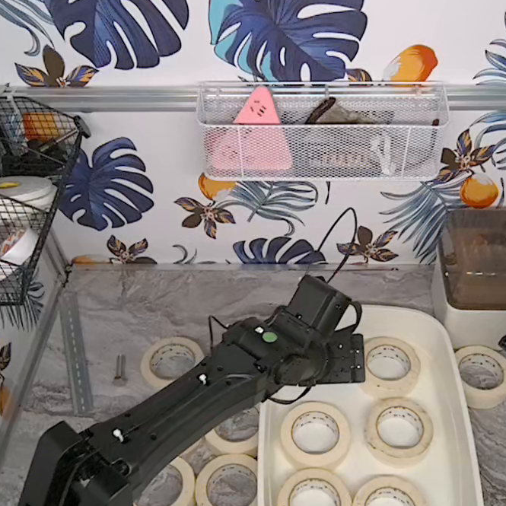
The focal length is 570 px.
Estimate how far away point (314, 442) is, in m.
0.960
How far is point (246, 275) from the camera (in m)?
1.224
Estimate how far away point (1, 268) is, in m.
0.750
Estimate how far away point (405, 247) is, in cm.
122.4
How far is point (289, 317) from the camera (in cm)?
65.5
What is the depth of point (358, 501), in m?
0.871
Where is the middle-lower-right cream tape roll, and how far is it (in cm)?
(399, 431), 97.5 cm
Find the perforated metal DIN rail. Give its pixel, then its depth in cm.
(70, 307), 117.7 cm
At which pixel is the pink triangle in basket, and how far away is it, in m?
(256, 142), 0.899 m
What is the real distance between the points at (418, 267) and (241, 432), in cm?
56.0
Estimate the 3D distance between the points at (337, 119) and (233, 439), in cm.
56.3
